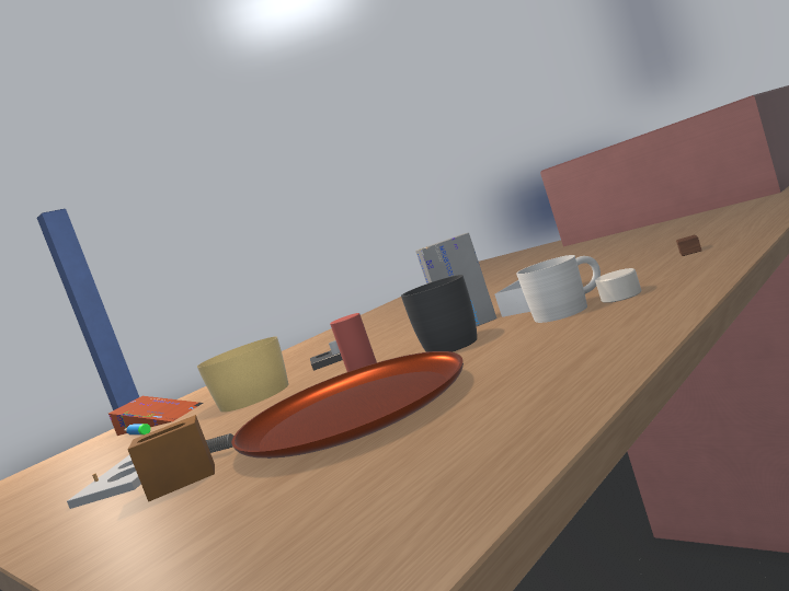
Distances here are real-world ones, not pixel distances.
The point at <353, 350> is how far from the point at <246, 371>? Approx. 184 mm
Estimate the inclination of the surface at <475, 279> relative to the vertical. Approx. 0 deg
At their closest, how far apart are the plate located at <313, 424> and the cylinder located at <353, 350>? Approx. 26 mm
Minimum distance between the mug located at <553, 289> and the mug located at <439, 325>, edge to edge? Approx. 68 mm
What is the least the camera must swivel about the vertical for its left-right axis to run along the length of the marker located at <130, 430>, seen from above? Approx. 44 deg
